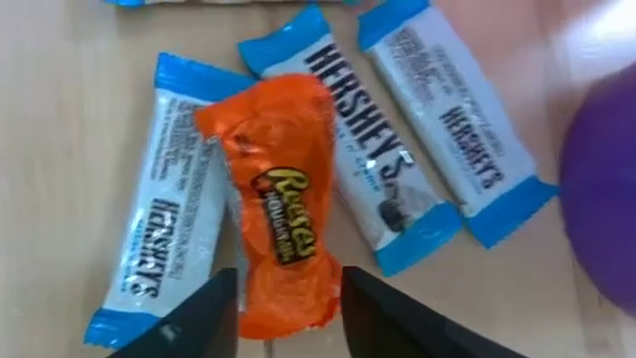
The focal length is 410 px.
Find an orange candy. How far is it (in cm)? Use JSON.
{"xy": [270, 123], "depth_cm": 12.0}
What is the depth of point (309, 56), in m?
0.141
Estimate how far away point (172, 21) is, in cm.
14.3
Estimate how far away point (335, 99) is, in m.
0.141
